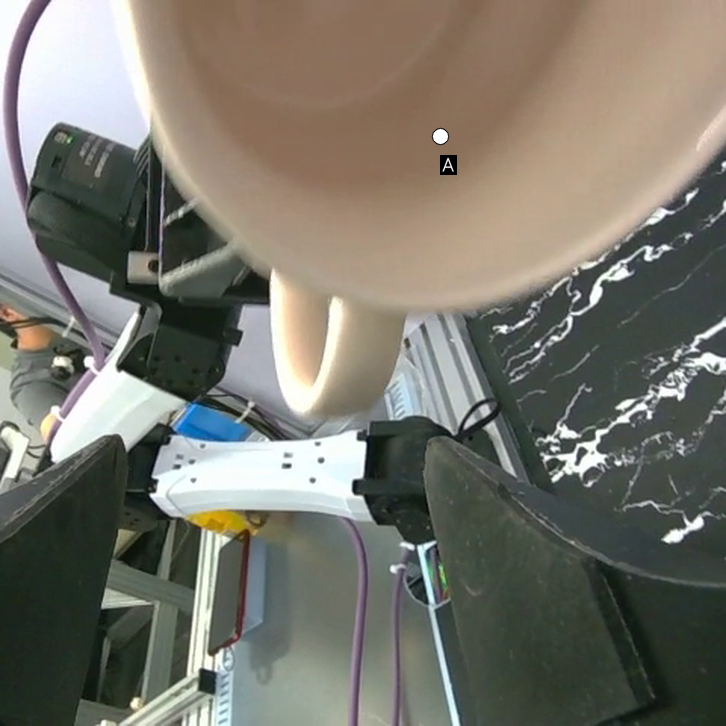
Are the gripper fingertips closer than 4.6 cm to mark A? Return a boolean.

false

